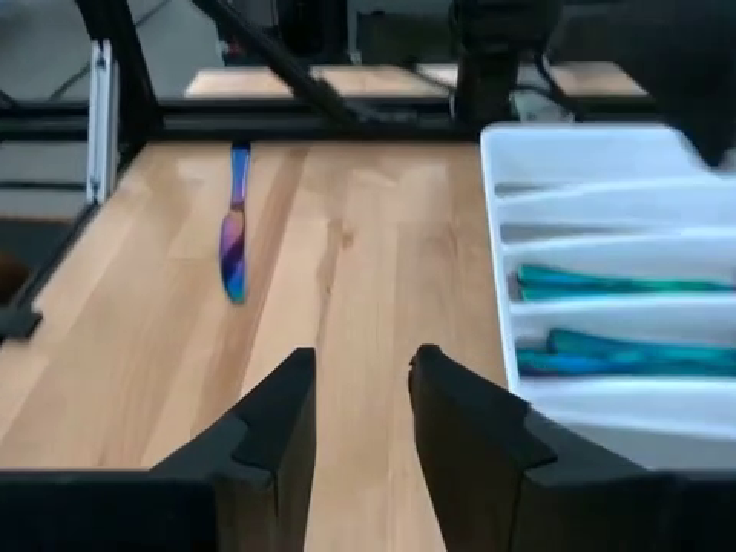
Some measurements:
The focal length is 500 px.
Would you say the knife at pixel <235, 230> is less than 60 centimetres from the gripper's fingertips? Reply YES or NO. YES
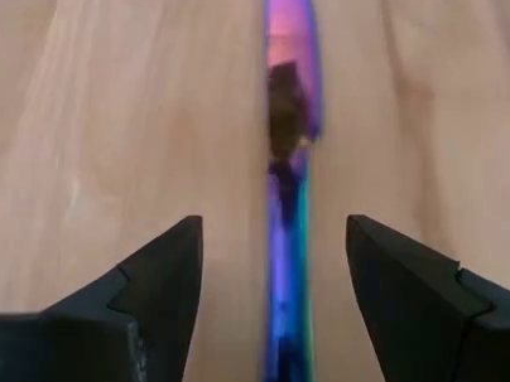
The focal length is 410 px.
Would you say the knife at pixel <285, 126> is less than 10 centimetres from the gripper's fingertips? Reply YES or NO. YES
